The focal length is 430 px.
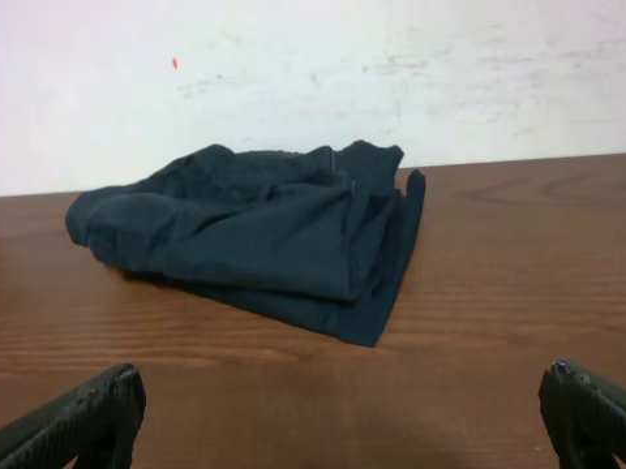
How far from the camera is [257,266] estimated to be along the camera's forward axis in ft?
1.071

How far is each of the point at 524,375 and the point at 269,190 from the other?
1.006 ft

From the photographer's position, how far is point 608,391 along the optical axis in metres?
0.073

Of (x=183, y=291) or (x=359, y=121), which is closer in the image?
(x=183, y=291)

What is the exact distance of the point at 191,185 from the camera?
1.555ft

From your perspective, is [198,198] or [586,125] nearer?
[198,198]

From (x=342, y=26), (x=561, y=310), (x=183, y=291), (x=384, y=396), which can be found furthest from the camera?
(x=342, y=26)

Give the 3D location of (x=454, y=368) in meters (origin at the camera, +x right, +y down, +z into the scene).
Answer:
(0.103, 0.097, 0.301)

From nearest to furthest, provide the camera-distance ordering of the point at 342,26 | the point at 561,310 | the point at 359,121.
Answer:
the point at 561,310 → the point at 342,26 → the point at 359,121

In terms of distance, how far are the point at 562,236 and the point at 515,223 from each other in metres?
0.050

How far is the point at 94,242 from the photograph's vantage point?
0.380m

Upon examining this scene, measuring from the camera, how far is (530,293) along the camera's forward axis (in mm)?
358

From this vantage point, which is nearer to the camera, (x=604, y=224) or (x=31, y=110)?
(x=604, y=224)

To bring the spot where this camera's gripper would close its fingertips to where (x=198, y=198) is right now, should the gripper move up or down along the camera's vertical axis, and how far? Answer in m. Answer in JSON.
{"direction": "up", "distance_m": 0.072}

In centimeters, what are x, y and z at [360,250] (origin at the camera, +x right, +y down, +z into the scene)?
(4.0, 1.3, 35.0)

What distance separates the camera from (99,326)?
386mm

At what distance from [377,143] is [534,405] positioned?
1.361 feet

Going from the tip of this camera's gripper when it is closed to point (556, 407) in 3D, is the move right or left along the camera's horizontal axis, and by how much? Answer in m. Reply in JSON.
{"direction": "right", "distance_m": 0.045}

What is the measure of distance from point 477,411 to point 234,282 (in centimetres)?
20.2

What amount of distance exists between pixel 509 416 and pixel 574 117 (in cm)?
48.1

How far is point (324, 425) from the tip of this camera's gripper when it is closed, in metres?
0.201

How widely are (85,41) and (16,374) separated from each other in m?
0.408

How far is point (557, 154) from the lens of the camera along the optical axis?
596 millimetres

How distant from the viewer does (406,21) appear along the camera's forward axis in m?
0.517

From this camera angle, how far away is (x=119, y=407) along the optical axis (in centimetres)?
9.0

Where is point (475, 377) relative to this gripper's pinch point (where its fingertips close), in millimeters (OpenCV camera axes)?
(109, 67, 196)

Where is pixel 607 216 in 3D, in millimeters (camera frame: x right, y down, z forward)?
(330, -20, 450)
